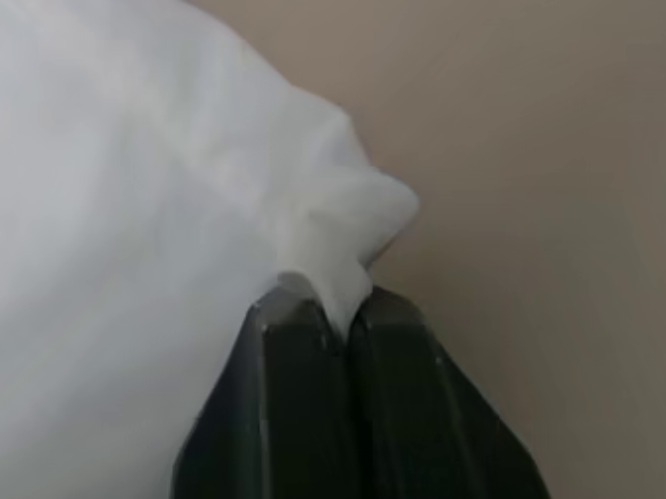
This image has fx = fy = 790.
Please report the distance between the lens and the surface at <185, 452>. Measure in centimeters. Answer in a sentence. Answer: From the viewpoint of this photo, the surface at <185, 452> is 6.7 centimeters away.
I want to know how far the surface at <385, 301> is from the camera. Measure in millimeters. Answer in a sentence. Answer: The camera is separated from the surface at <385, 301> by 84 millimeters.
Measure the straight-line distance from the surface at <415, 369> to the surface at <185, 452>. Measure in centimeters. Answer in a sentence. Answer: The actual distance between the surface at <415, 369> and the surface at <185, 452> is close to 2.2 centimeters.
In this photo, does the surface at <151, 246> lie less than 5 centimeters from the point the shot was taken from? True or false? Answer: false
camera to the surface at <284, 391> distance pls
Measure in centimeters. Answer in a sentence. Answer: The surface at <284, 391> has a depth from the camera of 6.8 centimeters.
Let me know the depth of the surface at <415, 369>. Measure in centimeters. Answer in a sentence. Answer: The distance from the camera to the surface at <415, 369> is 7.2 centimeters.
